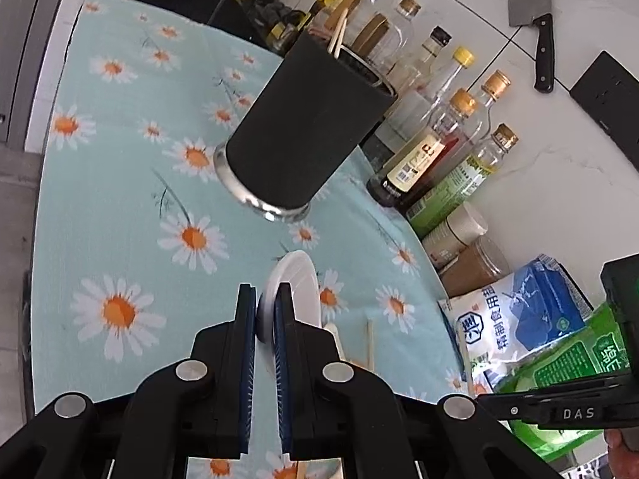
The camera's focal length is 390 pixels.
Q: Does the black utensil cup measure wider than 70 mm across? (yes/no)
A: Yes
Q: Which of the black utensil cup or the daisy-print cloth is the shorter distance from the camera?
A: The daisy-print cloth
